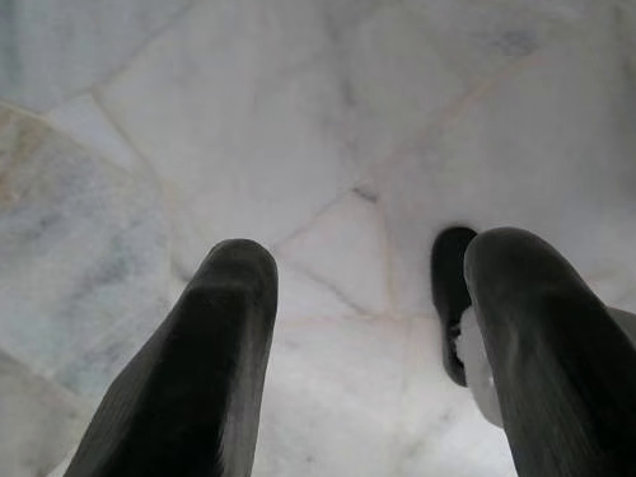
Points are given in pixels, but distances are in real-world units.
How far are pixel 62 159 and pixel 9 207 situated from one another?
4.36 inches

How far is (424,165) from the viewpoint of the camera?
65.5 cm

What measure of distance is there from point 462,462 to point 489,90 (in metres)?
0.486

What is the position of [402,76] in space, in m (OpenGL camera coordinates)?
(0.108, 0.208, -0.656)

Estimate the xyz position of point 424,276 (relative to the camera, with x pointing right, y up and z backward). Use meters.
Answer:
(0.137, -0.049, -0.664)

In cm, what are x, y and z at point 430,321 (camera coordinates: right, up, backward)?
(14.6, -10.8, -66.7)

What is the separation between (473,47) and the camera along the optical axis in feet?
2.092

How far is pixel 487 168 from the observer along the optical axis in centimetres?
64.2

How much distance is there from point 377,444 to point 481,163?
0.399 m

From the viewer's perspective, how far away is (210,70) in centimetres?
70.5

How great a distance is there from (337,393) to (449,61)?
1.509 feet

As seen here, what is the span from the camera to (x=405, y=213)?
0.663 metres

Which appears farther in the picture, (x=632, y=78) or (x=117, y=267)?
(x=117, y=267)

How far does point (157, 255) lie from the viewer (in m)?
0.731

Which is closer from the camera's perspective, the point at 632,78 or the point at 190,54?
the point at 632,78

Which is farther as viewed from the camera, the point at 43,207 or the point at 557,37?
the point at 43,207

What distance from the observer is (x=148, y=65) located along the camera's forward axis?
0.723 m

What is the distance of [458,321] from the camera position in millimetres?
645

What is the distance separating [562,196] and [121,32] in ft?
2.088

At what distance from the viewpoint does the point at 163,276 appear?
0.745 meters

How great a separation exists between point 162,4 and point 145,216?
294 millimetres
